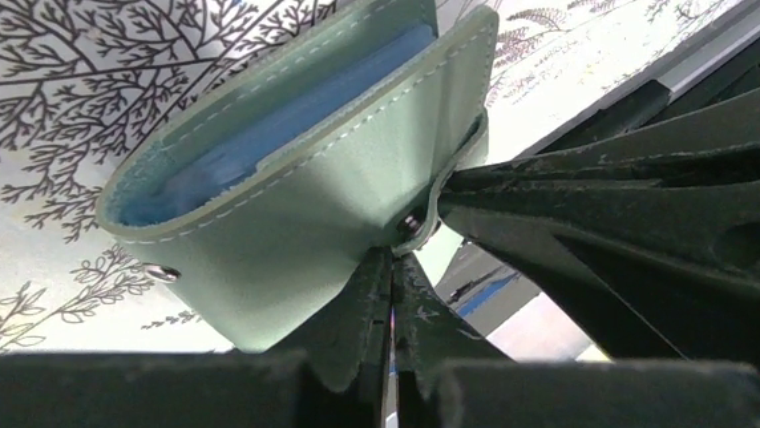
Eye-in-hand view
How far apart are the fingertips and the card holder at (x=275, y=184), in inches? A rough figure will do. 2 inches.
